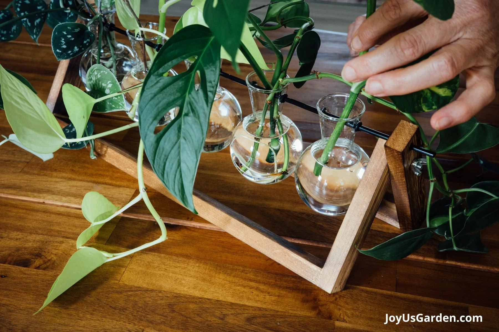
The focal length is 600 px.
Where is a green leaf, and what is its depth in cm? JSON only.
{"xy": [190, 104], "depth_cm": 42.2}
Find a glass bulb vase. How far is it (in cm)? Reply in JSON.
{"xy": [337, 163], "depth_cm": 52.5}
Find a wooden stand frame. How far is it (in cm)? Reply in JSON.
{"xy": [268, 240], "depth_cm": 56.1}
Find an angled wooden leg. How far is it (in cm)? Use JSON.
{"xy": [355, 222], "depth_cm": 51.2}
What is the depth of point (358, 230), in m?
0.513
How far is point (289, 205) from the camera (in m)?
0.629
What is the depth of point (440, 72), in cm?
41.0
